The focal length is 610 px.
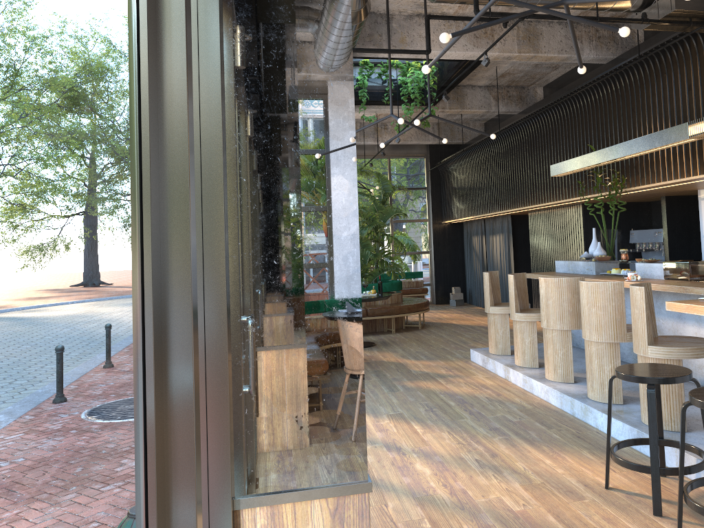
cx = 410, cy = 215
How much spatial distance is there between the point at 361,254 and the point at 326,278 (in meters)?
9.36

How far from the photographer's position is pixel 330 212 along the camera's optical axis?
5.94ft

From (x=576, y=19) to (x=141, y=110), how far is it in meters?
3.09

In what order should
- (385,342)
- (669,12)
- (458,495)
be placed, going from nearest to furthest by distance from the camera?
(458,495)
(669,12)
(385,342)

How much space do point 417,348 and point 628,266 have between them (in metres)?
3.54

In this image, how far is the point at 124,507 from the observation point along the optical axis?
739mm

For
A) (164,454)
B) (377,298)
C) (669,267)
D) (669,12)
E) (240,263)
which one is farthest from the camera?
(377,298)

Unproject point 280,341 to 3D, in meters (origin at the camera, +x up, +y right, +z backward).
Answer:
(-0.36, -0.37, -1.76)

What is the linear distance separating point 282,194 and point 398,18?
257 inches

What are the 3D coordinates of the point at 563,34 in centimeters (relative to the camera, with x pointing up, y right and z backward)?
(247, 209, -833)

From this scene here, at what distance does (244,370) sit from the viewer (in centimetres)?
173

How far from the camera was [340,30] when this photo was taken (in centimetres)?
185

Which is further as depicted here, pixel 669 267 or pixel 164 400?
pixel 669 267

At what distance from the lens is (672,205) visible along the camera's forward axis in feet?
28.3

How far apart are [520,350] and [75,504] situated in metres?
6.19

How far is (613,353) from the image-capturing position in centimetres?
485

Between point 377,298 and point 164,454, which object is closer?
point 164,454

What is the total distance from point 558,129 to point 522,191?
1.70 m

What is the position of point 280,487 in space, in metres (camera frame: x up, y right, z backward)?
(-0.77, -0.37, -1.73)

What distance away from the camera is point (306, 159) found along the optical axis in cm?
181

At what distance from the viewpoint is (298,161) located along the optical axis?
1.80 metres

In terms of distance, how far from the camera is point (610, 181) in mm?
7815

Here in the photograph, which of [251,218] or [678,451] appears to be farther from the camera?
[678,451]
